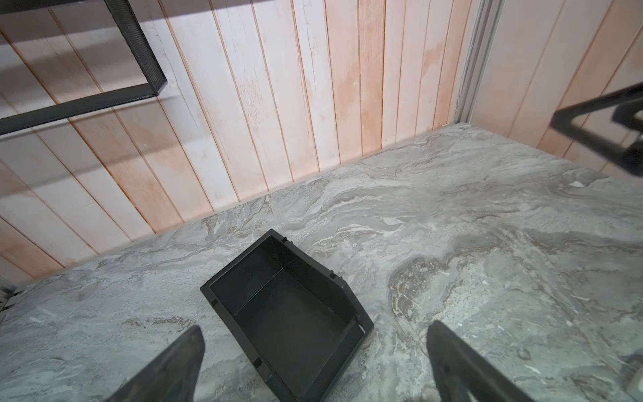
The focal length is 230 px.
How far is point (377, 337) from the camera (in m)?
0.283
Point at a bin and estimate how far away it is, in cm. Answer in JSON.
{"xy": [285, 313], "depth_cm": 32.0}
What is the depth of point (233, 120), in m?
0.458
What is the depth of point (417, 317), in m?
0.292
